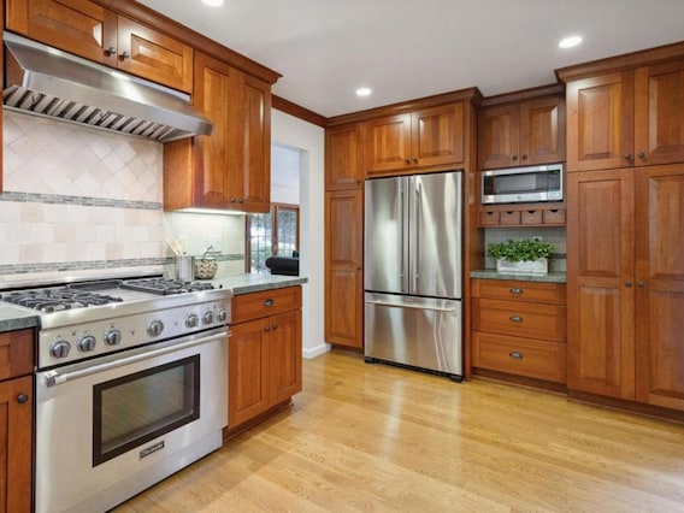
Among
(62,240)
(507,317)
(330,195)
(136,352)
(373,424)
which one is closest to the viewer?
(136,352)

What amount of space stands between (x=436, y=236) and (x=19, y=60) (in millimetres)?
2920

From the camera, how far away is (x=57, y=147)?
2.06 m

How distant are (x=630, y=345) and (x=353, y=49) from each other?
2803 mm

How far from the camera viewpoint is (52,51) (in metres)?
1.79

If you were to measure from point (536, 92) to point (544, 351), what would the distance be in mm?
2156

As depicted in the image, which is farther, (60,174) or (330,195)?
(330,195)

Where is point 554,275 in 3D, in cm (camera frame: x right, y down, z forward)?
(181, 16, 328)

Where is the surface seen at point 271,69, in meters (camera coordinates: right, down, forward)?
(-0.52, -1.39, 2.89)

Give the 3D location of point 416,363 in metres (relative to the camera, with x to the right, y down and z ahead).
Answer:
(0.69, 0.99, 3.59)

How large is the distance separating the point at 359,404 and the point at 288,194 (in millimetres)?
6740

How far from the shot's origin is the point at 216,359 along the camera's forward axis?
216cm

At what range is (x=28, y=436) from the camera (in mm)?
1445

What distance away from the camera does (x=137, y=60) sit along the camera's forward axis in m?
2.11

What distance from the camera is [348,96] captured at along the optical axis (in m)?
3.49

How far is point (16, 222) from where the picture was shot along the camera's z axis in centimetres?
193

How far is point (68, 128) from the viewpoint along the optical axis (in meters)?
2.10

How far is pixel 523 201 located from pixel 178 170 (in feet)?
9.13

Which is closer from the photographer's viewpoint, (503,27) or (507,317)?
(503,27)

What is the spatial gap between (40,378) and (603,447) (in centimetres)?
290

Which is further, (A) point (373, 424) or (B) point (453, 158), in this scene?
(B) point (453, 158)

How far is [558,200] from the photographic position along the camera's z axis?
3.23 meters

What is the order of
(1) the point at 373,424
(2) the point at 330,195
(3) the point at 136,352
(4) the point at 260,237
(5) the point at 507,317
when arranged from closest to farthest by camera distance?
1. (3) the point at 136,352
2. (1) the point at 373,424
3. (5) the point at 507,317
4. (2) the point at 330,195
5. (4) the point at 260,237
